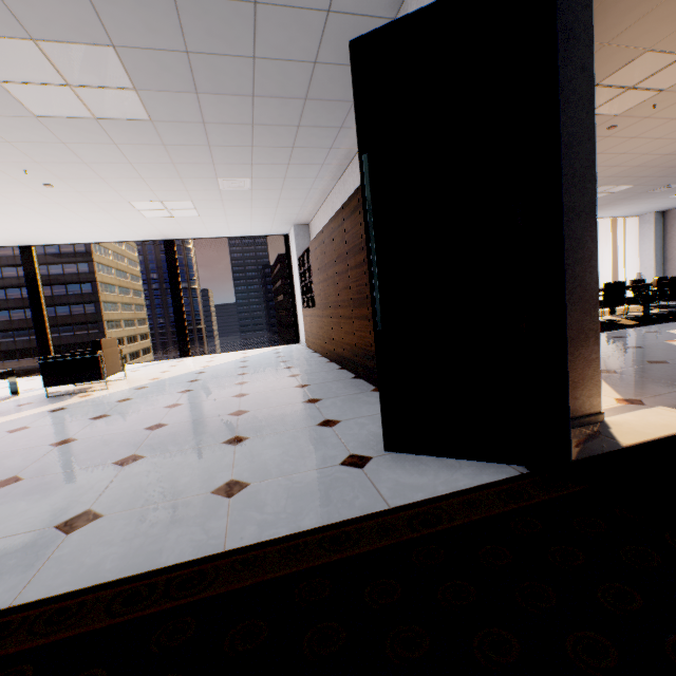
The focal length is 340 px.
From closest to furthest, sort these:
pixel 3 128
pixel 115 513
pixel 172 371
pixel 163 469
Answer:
pixel 115 513
pixel 163 469
pixel 3 128
pixel 172 371

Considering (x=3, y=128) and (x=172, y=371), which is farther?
(x=172, y=371)

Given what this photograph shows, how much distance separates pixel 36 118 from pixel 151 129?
3.20 feet

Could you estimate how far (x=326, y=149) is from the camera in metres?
4.43

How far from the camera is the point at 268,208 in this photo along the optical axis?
6738mm

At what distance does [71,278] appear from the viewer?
5759 centimetres

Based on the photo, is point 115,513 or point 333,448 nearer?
point 115,513

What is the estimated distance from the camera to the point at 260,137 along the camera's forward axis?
13.0 feet

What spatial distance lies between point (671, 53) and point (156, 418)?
6.08 meters

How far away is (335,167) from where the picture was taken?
5.04 m

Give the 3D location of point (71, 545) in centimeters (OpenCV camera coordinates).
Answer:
(-122, 95, 155)

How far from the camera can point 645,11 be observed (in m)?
2.63

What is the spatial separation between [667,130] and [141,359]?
8682 centimetres

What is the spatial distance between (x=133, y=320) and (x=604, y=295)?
276ft

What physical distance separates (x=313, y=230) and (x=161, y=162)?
13.2 feet

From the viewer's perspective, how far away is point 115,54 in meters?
2.55

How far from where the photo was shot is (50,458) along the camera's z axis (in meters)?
2.63

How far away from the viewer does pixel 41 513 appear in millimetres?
1843

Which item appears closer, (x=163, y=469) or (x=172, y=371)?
(x=163, y=469)

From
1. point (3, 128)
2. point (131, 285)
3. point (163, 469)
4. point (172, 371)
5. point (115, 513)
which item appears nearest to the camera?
point (115, 513)

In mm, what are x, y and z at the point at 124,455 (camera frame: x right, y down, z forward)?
(-1614, 889, 2551)

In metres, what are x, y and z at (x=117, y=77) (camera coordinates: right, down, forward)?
(-1.82, -2.15, 2.79)

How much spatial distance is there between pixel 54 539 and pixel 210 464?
2.72 ft
